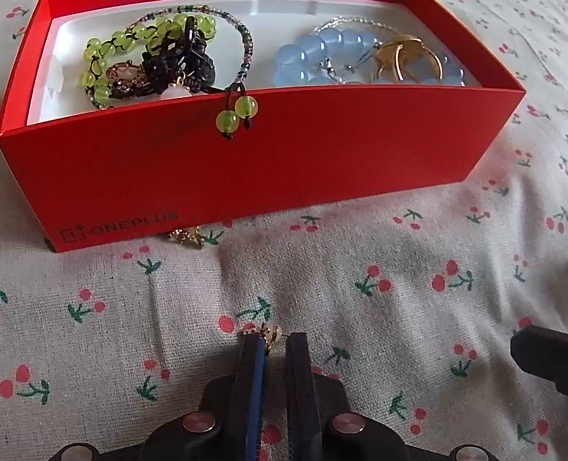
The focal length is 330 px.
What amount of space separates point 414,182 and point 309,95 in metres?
0.075

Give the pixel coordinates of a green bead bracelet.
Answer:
(108, 49)

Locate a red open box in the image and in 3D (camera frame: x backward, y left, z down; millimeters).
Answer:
[259, 157], at (-117, 7, -22)

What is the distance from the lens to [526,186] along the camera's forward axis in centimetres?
16.7

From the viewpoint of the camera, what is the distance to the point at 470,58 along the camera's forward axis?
14.9 centimetres

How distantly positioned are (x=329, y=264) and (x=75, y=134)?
9.3 centimetres

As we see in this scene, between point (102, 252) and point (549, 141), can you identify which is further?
point (549, 141)

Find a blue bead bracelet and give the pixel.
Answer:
(318, 55)

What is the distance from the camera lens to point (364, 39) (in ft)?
0.487

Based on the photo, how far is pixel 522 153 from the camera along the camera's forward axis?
7.08 inches

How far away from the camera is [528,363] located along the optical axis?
113 millimetres

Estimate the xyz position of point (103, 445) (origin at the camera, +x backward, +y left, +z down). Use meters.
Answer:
(-0.093, 0.052, 0.062)

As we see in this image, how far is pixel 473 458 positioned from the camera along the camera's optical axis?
2.52 inches

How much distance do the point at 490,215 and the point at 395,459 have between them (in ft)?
0.411

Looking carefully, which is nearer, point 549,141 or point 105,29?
point 105,29

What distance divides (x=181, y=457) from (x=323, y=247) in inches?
3.52

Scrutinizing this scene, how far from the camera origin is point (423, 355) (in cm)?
12.4

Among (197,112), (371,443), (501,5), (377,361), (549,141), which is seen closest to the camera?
(371,443)

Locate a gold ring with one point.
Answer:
[404, 57]

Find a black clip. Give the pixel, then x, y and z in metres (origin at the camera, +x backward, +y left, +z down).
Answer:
(179, 57), at (-0.112, 0.033, -0.054)

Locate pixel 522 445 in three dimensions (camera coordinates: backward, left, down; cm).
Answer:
(-10.4, -8.5, 7.5)

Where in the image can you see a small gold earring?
(268, 334)

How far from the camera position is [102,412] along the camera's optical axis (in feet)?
0.320
